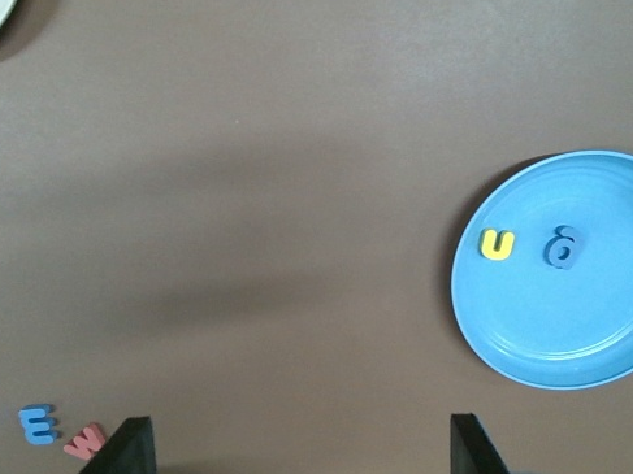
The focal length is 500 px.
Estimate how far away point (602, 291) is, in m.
0.414
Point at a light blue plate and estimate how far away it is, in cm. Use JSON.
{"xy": [620, 342], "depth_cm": 41.9}
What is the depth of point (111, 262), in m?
0.411
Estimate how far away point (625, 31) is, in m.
0.365
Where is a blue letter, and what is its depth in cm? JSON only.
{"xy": [560, 247], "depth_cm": 40.4}
